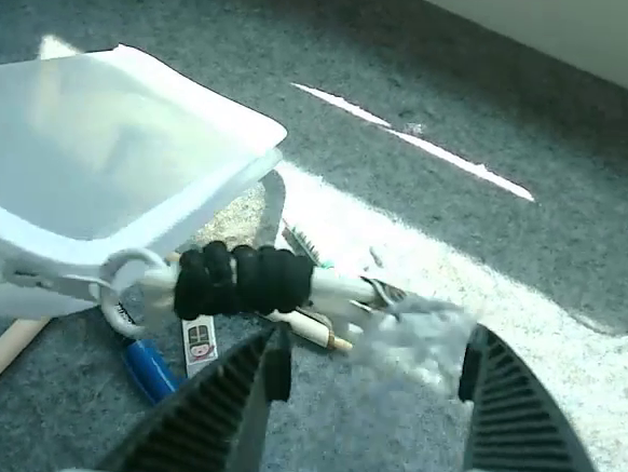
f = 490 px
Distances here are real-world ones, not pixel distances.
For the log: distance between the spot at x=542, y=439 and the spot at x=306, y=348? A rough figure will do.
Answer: 0.19 meters
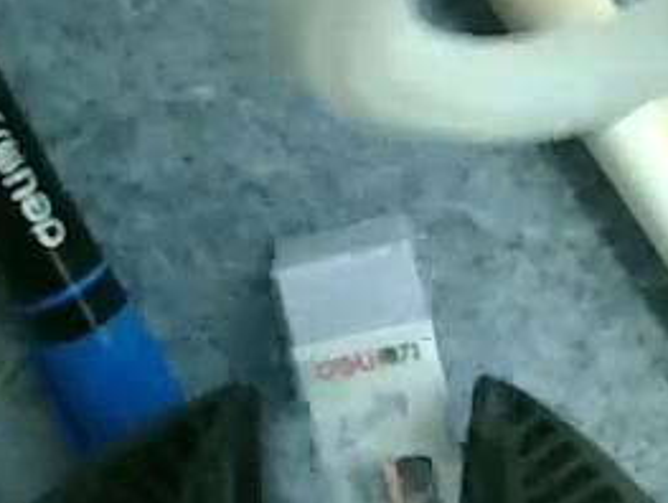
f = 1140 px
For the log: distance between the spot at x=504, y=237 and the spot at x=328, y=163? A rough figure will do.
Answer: 0.02 meters
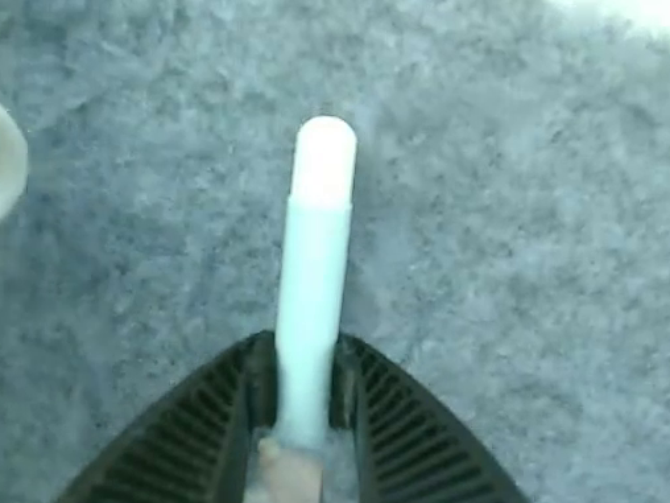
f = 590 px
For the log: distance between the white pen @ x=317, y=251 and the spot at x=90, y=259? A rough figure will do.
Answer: 0.06 meters
